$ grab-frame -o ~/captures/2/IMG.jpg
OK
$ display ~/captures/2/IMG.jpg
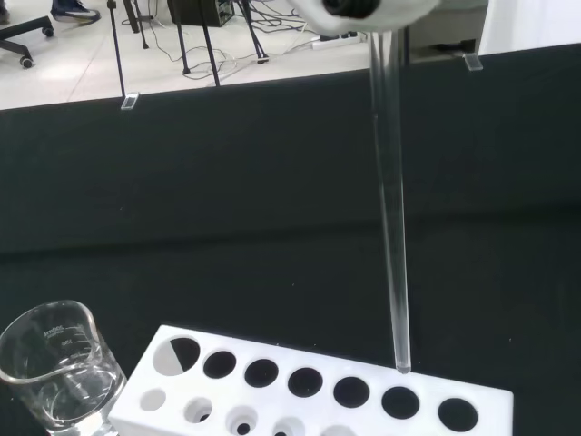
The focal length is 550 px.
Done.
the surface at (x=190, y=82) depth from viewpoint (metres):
2.485
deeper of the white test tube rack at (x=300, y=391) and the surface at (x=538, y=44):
surface at (x=538, y=44)
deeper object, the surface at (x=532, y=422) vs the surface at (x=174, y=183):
surface at (x=174, y=183)
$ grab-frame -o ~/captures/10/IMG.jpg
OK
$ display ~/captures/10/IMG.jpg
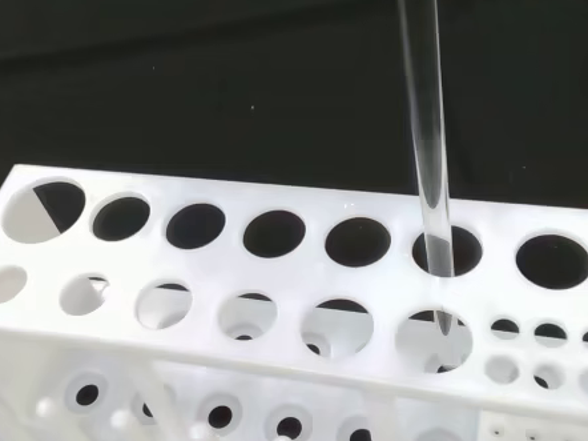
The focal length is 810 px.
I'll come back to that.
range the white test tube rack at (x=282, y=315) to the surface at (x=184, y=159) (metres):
0.192
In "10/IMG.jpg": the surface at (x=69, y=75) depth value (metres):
0.484
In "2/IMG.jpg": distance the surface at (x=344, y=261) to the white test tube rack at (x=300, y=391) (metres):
0.203
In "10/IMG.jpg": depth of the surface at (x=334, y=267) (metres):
0.261
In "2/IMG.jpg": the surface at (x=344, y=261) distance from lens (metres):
0.533
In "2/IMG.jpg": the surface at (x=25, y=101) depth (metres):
2.537
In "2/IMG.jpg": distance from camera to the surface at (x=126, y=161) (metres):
0.708
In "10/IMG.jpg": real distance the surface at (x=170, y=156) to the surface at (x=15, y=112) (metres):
0.109
